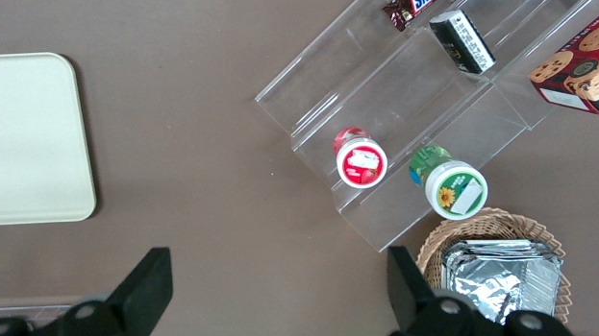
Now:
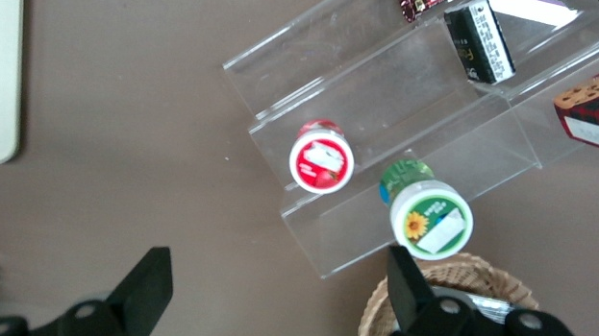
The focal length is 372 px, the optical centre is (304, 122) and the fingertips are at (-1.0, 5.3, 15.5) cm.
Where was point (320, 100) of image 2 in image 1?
[343, 111]
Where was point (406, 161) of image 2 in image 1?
[426, 148]
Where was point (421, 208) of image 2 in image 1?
[447, 183]
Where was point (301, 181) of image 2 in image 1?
[350, 182]
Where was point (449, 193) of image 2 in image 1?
[465, 168]
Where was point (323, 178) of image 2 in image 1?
[366, 175]
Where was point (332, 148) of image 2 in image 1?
[368, 151]
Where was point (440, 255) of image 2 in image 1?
[469, 214]
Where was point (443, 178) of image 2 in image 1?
[457, 154]
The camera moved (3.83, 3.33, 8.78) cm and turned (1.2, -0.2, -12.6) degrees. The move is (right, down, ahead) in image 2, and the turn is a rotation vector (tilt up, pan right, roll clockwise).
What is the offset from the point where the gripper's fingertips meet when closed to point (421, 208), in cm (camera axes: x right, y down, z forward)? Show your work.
Match in image 1: (447, 183)
Lens distortion: small, but there's too little parallax to triangulate reliably
Depth ≈ 25.6 cm
Right of the camera = (x − centre x) × depth ÷ focal length = (421 − 304) × 25.6 ÷ 372 = 8.1 cm
Down from the camera = (y − centre y) × depth ÷ focal length = (208 − 122) × 25.6 ÷ 372 = 5.9 cm
From the fingertips = (right, down, depth) − fingertips = (8.1, 5.9, 25.6) − (-1.0, 5.3, 15.5) = (9.1, 0.6, 10.1) cm
Between the fingers? no
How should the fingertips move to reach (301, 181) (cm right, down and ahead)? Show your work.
Match in image 1: (350, 182)
Lens distortion: small
Without the rotation = (350, 182) rotated by (-1.2, 0.2, 12.6) degrees = (336, 199)
Parallax in x = 336 − 301 = 35 px
Pixels from centre = 336 − 304 = 32 px
Depth = (focal length × move right − pixels from centre × move ahead) ÷ parallax = (372 × 3.83 − 32 × 8.78) ÷ 35 = (1424.76 − 280.96) ÷ 35 = 1143.8 ÷ 35 = 32.7 cm
Right of the camera = (x − centre x) × depth ÷ focal length = (301 − 304) × 32.7 ÷ 372 = -0.3 cm
Down from the camera = (y − centre y) × depth ÷ focal length = (181 − 122) × 32.7 ÷ 372 = 5.2 cm
From the fingertips = (right, down, depth) − fingertips = (-0.3, 5.2, 32.7) − (-1.0, 5.3, 15.5) = (0.7, -0.1, 17.2) cm
Between the fingers? no
